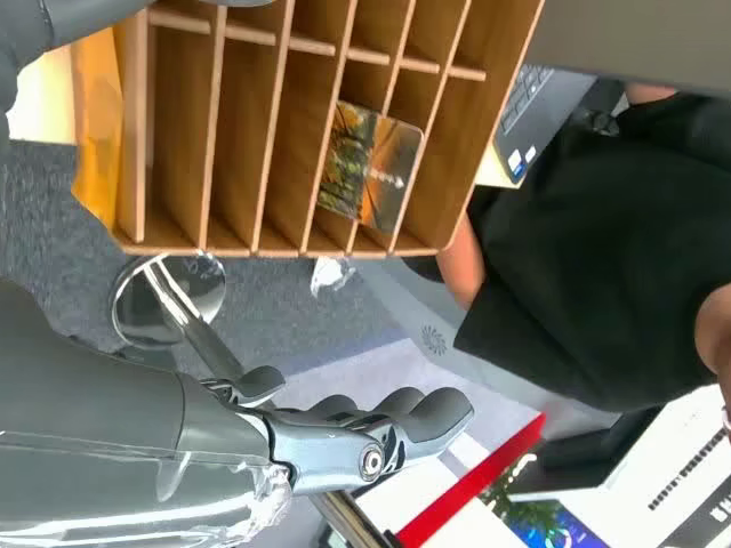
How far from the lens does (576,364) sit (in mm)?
775

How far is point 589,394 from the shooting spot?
0.778 m

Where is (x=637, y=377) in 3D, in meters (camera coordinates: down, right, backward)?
(0.149, 0.391, -0.728)

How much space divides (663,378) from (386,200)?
2.138 feet

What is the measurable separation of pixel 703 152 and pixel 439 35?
26.68 inches

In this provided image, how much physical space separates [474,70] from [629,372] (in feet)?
2.102

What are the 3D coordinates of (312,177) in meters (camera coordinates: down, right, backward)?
(-0.047, -0.026, -0.237)

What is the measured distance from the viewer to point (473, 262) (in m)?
0.846

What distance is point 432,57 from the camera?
0.763ft

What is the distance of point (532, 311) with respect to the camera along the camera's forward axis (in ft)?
2.636

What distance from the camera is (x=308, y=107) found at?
0.755ft

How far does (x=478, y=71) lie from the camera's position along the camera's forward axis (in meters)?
0.240

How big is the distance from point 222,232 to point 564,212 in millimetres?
669

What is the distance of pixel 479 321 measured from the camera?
2.775ft

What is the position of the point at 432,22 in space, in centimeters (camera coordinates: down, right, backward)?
(-11.7, 3.1, -23.1)

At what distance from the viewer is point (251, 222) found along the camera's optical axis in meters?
0.237
